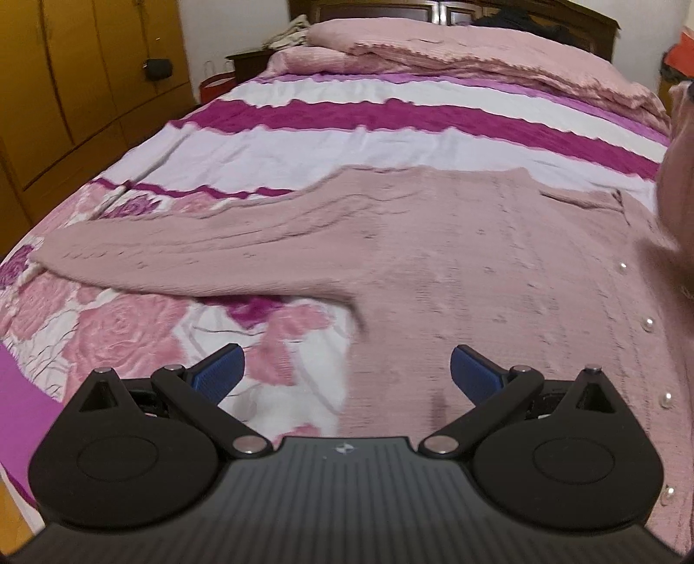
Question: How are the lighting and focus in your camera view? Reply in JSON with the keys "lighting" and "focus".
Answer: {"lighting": "bright enough to see the scene clearly", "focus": "mostly sharp, slightly soft in places"}

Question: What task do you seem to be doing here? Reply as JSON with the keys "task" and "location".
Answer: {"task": "handling or folding a garment", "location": "on a bed"}

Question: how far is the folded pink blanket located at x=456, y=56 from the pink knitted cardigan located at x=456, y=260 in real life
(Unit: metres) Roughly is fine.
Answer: Approximately 0.93 m.

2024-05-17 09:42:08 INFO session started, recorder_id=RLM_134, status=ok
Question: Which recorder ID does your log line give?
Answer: The recorder ID in the log line is RLM_134.

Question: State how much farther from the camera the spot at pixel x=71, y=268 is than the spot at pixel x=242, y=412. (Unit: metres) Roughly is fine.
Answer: Approximately 0.10 m.

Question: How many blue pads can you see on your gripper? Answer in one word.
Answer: Two

